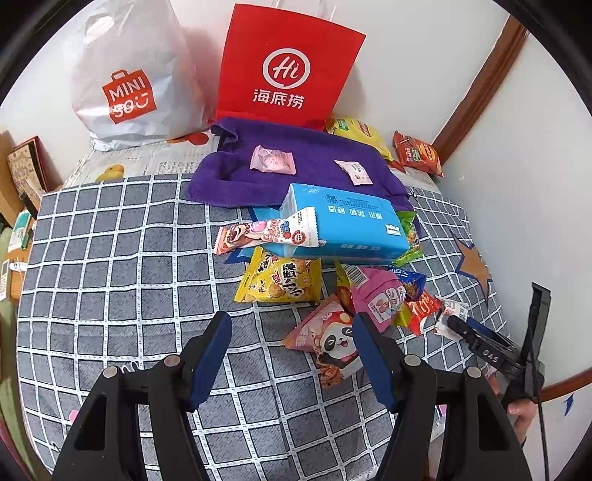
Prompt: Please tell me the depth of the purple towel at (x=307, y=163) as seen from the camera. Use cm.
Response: That's 38.9 centimetres.

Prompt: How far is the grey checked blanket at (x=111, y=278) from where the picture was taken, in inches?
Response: Roughly 7.7 inches from the viewpoint.

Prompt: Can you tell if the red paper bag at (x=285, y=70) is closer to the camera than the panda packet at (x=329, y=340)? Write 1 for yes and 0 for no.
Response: 0

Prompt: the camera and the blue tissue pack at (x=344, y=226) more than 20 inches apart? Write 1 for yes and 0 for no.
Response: 0

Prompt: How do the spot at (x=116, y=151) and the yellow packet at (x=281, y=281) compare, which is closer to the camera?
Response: the yellow packet at (x=281, y=281)

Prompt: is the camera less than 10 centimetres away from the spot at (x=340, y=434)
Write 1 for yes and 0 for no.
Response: 0

